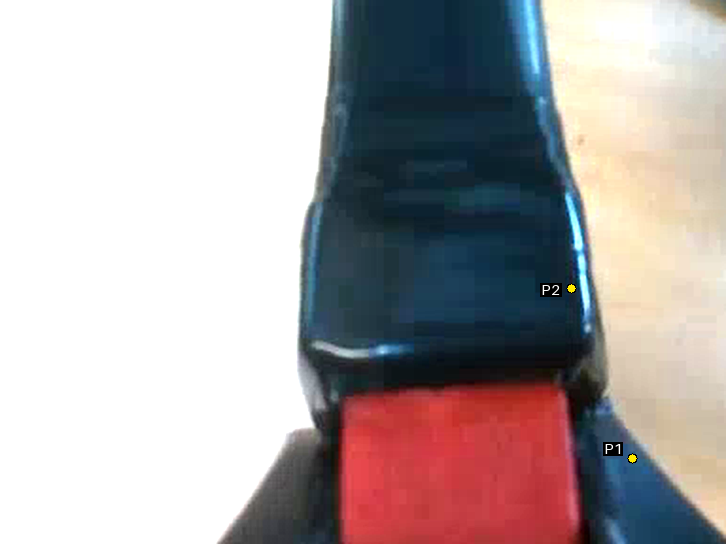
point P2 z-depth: 3.8 in.
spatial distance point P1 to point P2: 0.6 in.
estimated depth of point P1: 3.7 in.
